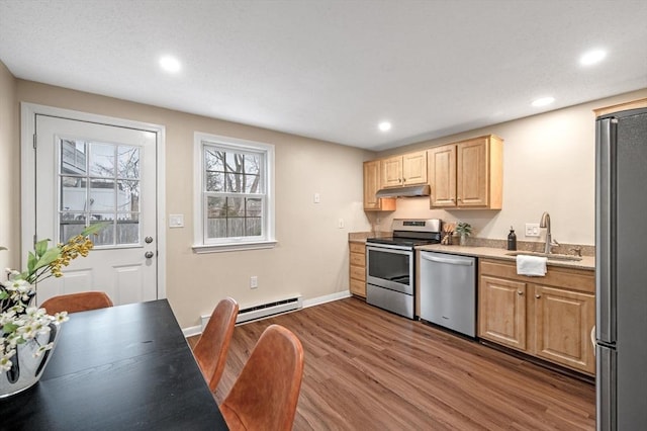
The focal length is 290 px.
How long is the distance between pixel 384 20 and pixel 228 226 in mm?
2589

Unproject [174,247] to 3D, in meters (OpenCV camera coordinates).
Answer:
(-1.49, 0.32, 2.91)

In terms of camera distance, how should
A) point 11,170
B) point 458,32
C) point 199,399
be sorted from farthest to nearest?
1. point 11,170
2. point 458,32
3. point 199,399

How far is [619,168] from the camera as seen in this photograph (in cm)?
102

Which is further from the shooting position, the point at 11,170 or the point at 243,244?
the point at 243,244

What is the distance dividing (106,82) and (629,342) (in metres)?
3.39

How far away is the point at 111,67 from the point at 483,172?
3.43 m

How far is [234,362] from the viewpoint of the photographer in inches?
97.0

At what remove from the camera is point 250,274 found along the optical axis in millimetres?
3420

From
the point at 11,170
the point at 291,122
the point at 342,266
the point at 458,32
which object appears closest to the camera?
the point at 458,32

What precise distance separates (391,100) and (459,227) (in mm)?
1785

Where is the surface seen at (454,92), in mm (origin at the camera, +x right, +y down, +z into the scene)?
(1127, -1058, 2506)

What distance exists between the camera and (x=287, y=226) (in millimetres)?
3736

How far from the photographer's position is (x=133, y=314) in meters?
1.57

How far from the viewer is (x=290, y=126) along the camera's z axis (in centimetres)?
347

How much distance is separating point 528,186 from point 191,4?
3.33m

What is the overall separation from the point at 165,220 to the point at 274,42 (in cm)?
197

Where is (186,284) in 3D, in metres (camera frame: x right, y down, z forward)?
(-1.40, 0.71, 2.98)

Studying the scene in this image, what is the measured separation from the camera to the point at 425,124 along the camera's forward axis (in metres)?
3.42

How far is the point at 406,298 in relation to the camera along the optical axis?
3459 mm

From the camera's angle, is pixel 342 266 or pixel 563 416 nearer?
pixel 563 416

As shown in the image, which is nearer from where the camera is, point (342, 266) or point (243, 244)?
point (243, 244)

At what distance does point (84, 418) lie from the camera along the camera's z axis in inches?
30.7
